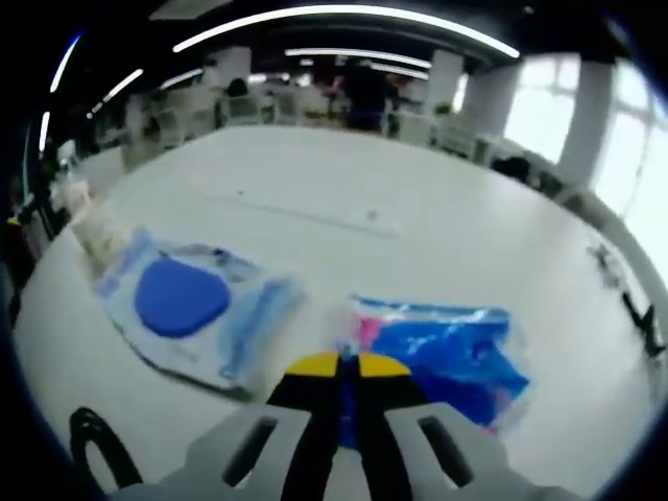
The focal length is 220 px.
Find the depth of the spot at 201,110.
209 cm
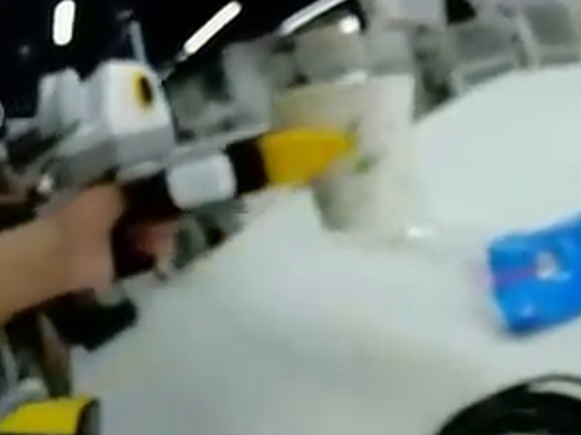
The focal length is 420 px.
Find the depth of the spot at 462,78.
262 cm
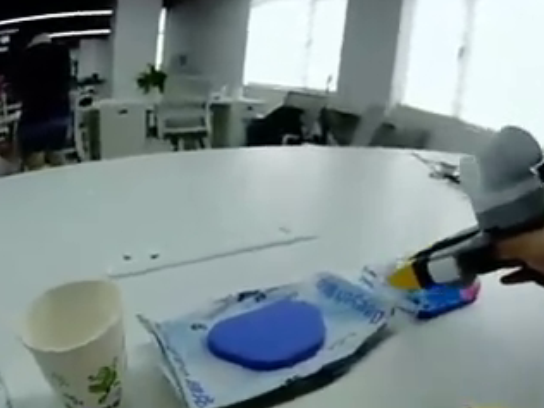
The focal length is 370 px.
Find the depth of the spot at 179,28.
590 cm
